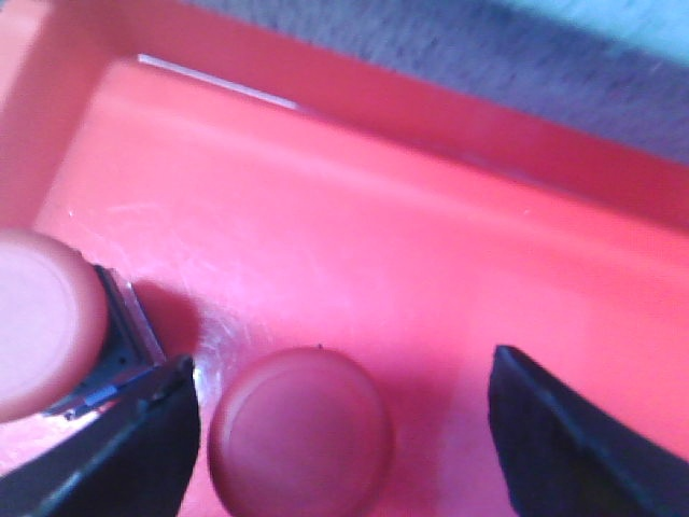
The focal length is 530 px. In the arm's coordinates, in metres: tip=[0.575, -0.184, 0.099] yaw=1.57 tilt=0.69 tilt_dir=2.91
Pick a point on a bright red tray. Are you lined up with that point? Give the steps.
Bright red tray: at (334, 220)
Going straight down, the gripper lands at: (354, 391)
Error right in the picture ~ 0.007 m (measured in the arm's xy plane; from this camera angle, the point appears left of the landing spot)
Error up in the picture ~ 0.064 m
Picture right, in the arm's axes = (cos(yaw), sin(yaw)) = (cos(1.57), sin(1.57)) = (0.001, 1.000)
Picture up, in the arm's axes = (-sin(yaw), cos(yaw)) = (-1.000, 0.001)
Move = error right * picture right + error up * picture up = 0.007 * (0.001, 1.000) + 0.064 * (-1.000, 0.001) = (-0.064, 0.007) m
Goal = tip + move = (0.575, -0.184) + (-0.064, 0.007) = (0.511, -0.177) m
Distance to move = sqrt((-0.064)**2 + 0.007**2) = 0.064 m
Lined up (within 0.02 m)? 0.064 >= 0.02, so no
